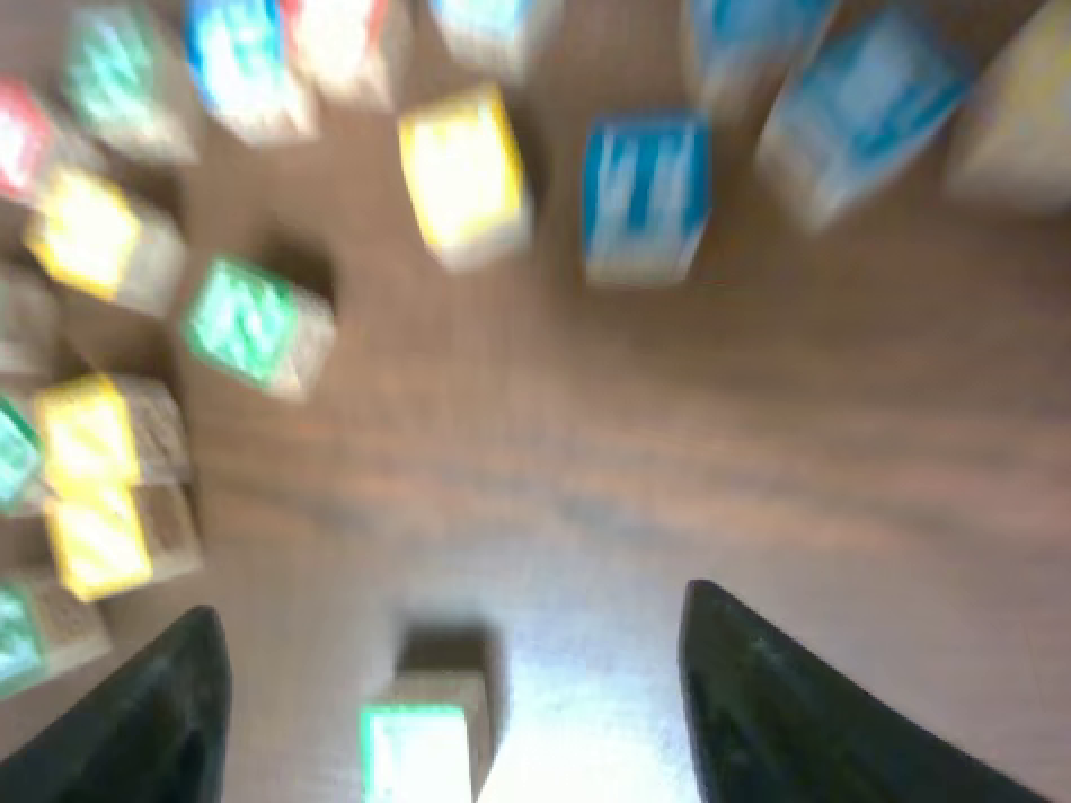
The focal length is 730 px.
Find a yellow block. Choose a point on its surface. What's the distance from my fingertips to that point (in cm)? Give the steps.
Where the fingertips would meet: pixel (433, 662), depth ≈ 9.5 cm
Yellow block: pixel (454, 134), depth ≈ 21.1 cm
Ahead = object depth - fingertip depth = 21.1 - 9.5 = 11.6 cm
Right of the fingertips ≈ 0.6 cm
Down from the fingertips ≈ -11.0 cm
Distance = √(ahead² + right² + down²) = √(11.6² + 0.6² + (-11.0)²) = 16.0 cm
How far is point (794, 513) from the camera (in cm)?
20.6
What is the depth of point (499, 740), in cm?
22.3
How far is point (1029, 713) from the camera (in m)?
0.188
